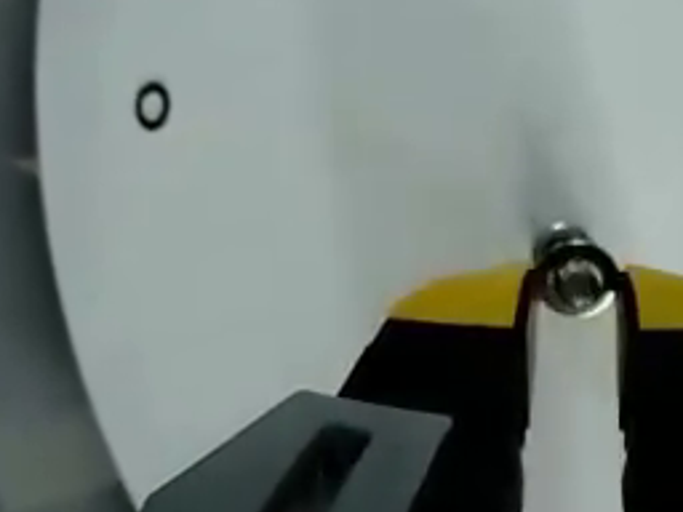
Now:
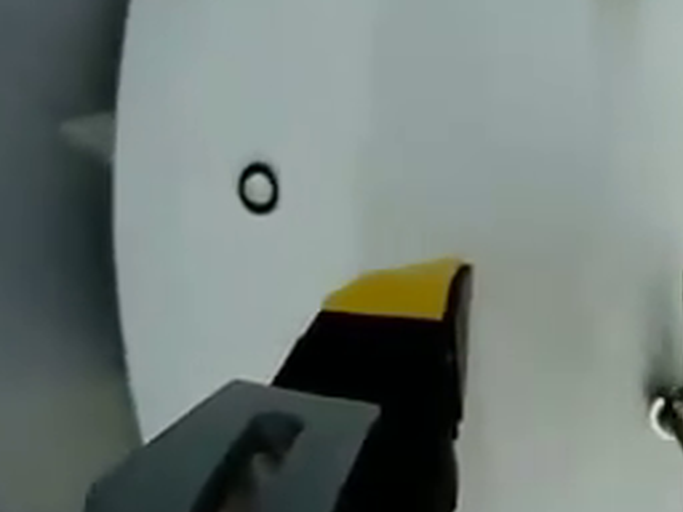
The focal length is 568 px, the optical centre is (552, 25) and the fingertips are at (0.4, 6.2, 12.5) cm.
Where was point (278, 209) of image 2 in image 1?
[169, 121]
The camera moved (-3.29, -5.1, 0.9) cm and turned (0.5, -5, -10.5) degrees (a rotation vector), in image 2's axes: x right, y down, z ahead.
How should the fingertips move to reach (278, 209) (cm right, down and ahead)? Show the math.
Match in image 1: (169, 121)
Lens distortion: too large to triangulate
Estimated depth ≈ 17.4 cm
Right of the camera ≈ -9.5 cm
Down from the camera ≈ 6.4 cm
From the fingertips = (right, down, depth) - fingertips = (-9.5, 6.4, 17.4) - (0.4, 6.2, 12.5) = (-9.9, 0.2, 4.9) cm
Between the fingers? no
